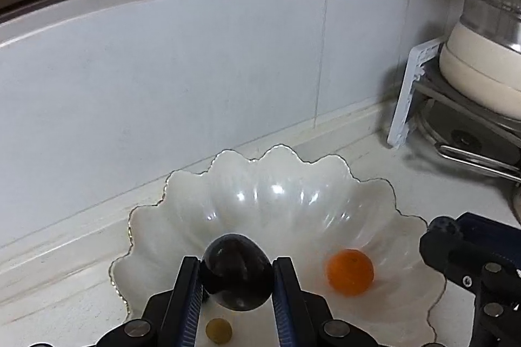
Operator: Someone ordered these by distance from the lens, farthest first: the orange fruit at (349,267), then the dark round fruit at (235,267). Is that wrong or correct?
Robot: correct
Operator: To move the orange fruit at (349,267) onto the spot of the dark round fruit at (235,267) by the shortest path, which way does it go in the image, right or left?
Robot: left
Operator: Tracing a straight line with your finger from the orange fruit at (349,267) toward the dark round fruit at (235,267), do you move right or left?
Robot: left
